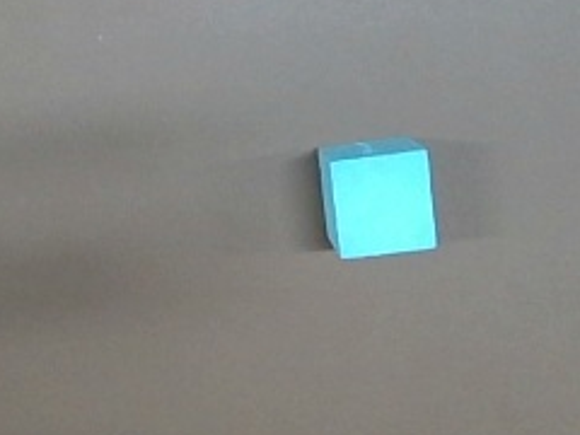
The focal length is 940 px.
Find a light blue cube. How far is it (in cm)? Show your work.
Location: (380, 199)
Edges: (323, 204), (434, 191)
Span in pixels = sqrt((434 - 323)^2 + (204 - 191)^2) = 112 px
Physical span: about 6.6 cm
Depth = focal length * physical span / span in pixels = 940 * 6.6 / 112 = 55.4 cm
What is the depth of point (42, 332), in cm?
63.5
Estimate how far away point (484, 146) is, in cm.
61.0
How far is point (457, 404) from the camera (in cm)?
63.4
